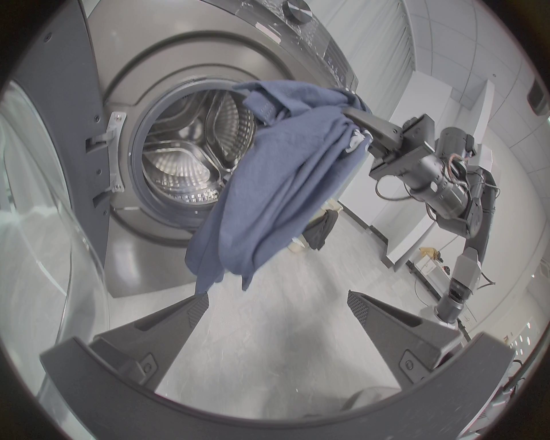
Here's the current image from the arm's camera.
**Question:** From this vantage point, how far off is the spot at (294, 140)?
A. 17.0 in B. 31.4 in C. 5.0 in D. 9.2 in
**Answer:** C

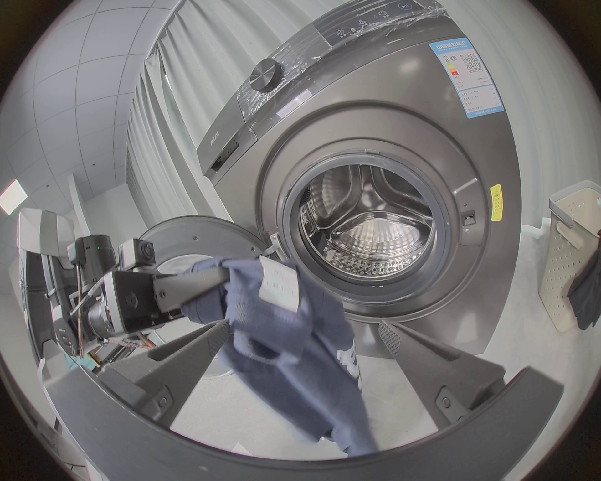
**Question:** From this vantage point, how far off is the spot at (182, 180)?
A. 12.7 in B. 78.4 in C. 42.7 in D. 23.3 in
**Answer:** C

